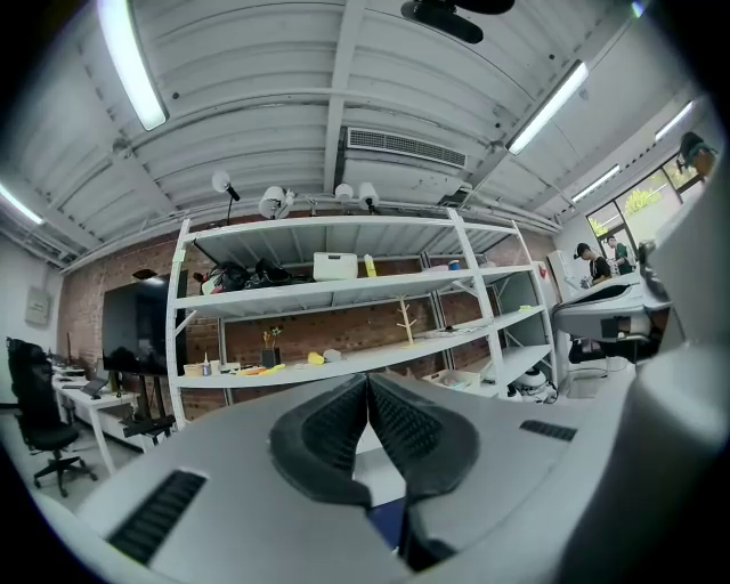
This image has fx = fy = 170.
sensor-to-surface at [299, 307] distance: 1.22m
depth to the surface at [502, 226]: 2.44m
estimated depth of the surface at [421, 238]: 1.40m
